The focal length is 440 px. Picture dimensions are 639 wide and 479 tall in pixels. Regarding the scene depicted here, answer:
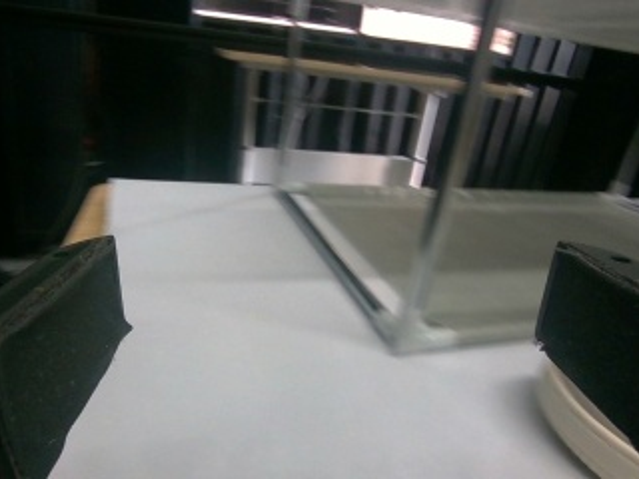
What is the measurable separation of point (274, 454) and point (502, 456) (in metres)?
0.087

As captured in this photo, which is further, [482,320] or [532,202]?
[532,202]

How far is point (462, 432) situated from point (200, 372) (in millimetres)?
110

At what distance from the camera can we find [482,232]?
1.275 ft

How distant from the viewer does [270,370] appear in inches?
7.58

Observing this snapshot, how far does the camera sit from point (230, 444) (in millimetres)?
153

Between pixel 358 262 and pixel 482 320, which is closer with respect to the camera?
pixel 482 320

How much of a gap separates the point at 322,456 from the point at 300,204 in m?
0.256

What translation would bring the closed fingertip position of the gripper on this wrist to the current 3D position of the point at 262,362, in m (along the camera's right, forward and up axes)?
(-0.028, 0.082, -0.048)

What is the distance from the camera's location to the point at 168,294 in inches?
9.21

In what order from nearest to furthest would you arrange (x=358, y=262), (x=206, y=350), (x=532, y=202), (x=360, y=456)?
(x=360, y=456) → (x=206, y=350) → (x=358, y=262) → (x=532, y=202)

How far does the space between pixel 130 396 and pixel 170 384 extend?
0.053 feet

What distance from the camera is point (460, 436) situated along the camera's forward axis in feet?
0.573

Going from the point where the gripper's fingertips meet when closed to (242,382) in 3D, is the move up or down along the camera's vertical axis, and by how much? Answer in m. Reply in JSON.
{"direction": "down", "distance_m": 0.053}

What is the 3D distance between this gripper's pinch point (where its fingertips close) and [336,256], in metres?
0.186

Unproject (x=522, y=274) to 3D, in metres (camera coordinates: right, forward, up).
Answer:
(0.144, 0.319, -0.025)

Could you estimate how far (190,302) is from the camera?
0.229 meters

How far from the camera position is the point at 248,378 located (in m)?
0.185

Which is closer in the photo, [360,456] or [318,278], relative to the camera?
[360,456]

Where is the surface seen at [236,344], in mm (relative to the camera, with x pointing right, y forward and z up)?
(-40, 205, -50)

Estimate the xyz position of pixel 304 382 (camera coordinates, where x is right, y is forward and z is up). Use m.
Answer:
(-0.007, 0.189, -0.062)

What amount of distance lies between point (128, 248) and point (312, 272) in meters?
0.121

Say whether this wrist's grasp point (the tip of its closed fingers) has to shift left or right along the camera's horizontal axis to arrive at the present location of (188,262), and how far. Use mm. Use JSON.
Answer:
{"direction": "left", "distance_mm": 85}

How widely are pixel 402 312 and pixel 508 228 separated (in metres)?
0.234

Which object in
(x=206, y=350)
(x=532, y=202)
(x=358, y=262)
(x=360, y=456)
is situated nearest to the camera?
(x=360, y=456)

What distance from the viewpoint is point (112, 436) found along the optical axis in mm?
147

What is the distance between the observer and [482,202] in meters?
0.481
